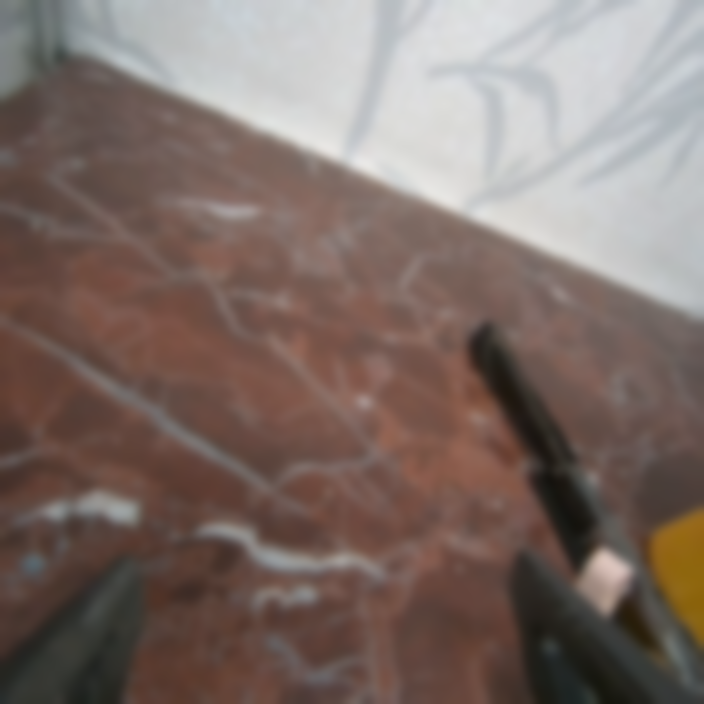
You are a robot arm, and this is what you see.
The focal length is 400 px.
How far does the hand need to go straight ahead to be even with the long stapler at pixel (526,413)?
0.222 metres
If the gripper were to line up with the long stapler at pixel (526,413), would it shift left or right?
right
